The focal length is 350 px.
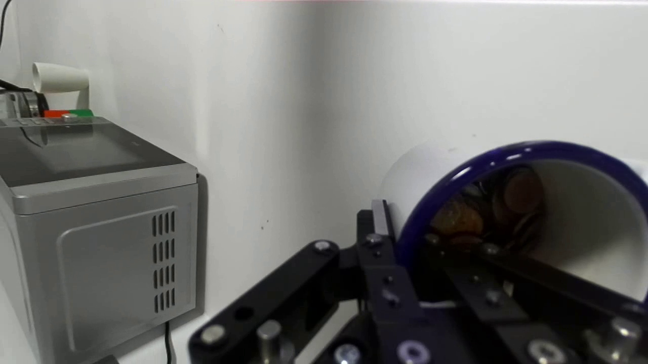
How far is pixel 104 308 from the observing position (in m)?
0.528

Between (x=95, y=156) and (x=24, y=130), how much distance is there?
21.1 cm

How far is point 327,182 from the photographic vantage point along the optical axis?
0.425 metres

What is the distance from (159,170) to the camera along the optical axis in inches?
21.48

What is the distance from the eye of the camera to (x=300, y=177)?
1.485ft

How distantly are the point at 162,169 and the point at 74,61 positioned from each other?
62.6 centimetres

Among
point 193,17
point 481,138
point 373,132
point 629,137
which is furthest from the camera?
point 193,17

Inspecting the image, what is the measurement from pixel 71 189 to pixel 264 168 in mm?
245

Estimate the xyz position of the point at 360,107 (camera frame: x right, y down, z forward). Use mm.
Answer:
(46, -80, 377)

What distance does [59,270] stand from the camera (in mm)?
462

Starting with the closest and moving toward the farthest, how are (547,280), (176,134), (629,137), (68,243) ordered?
(547,280)
(629,137)
(68,243)
(176,134)

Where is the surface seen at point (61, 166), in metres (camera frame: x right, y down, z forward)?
(-0.379, -0.023, 0.511)

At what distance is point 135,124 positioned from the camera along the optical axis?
2.438 ft

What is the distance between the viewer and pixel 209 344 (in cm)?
8.3

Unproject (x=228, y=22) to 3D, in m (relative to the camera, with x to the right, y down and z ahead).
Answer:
(-0.128, -0.227, 0.494)

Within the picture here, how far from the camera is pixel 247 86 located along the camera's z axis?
19.29 inches

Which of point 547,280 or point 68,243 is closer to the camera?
point 547,280

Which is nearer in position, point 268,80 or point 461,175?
point 461,175

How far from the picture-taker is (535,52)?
0.881 feet

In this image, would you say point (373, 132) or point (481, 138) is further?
point (373, 132)

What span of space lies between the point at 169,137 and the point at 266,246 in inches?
12.11

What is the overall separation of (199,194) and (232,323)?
0.568 meters

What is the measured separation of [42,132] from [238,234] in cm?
43.5
